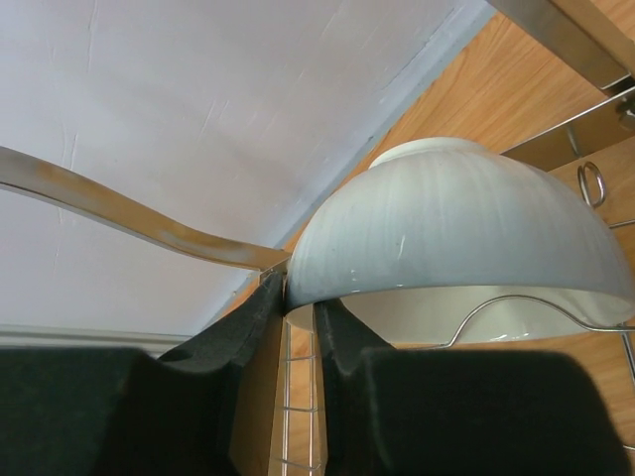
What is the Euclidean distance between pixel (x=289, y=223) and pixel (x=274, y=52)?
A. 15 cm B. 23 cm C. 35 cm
B
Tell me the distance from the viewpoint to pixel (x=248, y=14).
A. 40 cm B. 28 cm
B
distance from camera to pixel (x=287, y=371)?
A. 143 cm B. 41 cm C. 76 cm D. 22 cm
B
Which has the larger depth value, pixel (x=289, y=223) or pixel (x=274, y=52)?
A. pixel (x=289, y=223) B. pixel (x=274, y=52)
A
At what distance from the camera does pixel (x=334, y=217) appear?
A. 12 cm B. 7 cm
A
